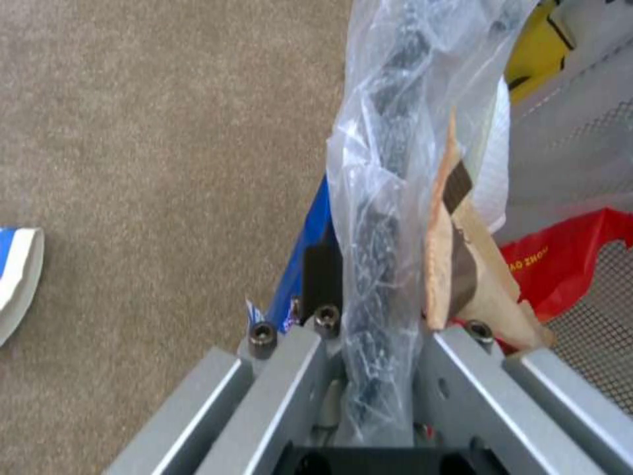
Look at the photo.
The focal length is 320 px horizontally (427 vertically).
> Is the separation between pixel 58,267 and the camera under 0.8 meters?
yep
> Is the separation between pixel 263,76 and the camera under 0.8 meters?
yep
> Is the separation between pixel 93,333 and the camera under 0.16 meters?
nope
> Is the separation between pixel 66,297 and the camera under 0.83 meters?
yep
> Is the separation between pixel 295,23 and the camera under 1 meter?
yep
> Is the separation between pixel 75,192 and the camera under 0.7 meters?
yep
